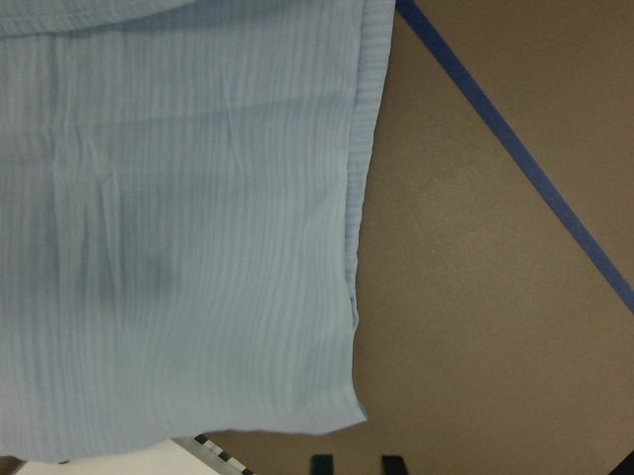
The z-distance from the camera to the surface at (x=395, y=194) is 10.5 inches.
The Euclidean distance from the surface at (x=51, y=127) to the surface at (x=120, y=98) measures 1.5 inches.
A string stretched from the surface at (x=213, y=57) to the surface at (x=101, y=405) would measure 7.9 inches.
